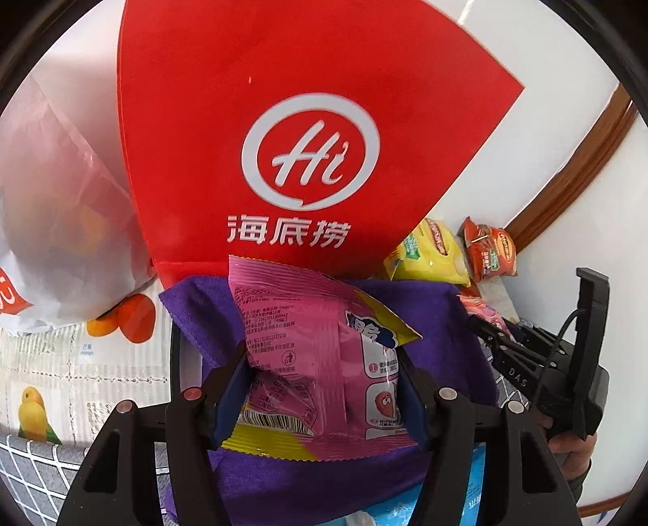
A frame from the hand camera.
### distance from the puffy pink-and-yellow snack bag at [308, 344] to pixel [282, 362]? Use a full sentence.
The actual distance between the puffy pink-and-yellow snack bag at [308, 344] and pixel [282, 362] is close to 0.013 m.

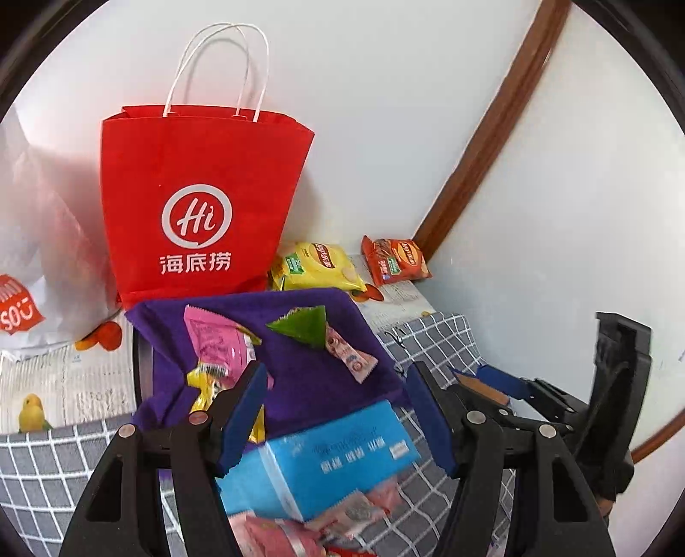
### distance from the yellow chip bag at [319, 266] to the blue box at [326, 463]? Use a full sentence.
The actual distance between the yellow chip bag at [319, 266] and the blue box at [326, 463] is close to 0.330 m.

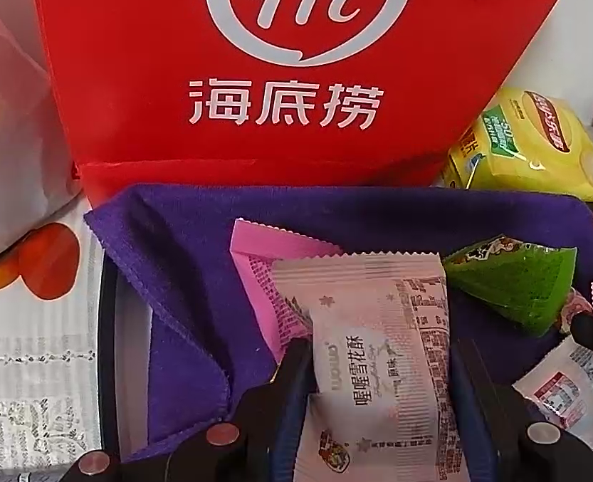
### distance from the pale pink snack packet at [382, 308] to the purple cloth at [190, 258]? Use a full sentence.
The actual distance between the pale pink snack packet at [382, 308] and the purple cloth at [190, 258] is close to 0.146 m.

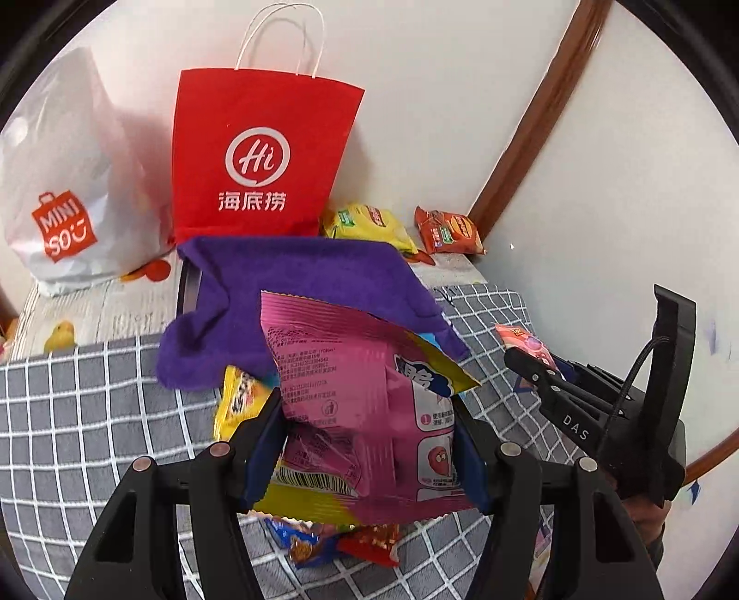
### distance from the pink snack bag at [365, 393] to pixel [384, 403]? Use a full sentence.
The actual distance between the pink snack bag at [365, 393] and pixel [384, 403] is close to 0.007 m.

